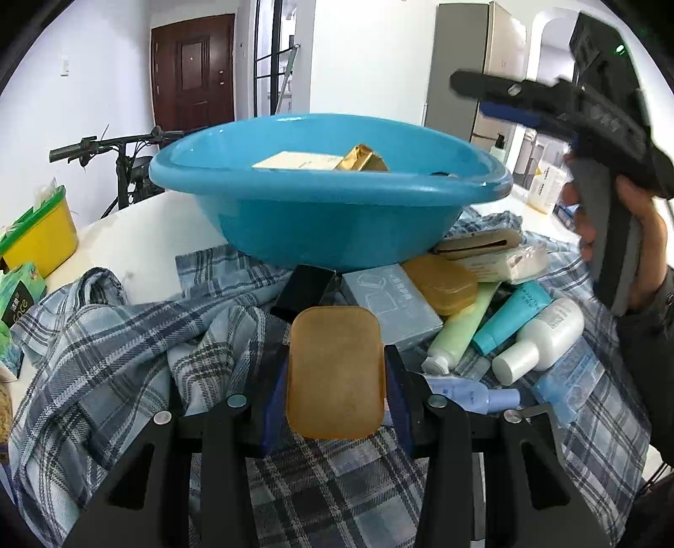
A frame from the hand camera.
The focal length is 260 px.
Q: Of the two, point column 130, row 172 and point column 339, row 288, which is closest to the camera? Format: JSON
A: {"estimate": "point column 339, row 288"}
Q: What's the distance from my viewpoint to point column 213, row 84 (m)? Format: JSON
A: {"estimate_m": 2.545}
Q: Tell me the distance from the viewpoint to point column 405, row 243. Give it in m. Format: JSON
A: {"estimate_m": 0.173}
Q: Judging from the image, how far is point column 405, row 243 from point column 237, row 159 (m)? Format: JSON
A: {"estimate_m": 0.243}
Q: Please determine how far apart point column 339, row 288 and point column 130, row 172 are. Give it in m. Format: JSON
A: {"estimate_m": 0.786}
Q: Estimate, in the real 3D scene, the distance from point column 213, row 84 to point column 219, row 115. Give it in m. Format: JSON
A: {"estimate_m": 0.535}
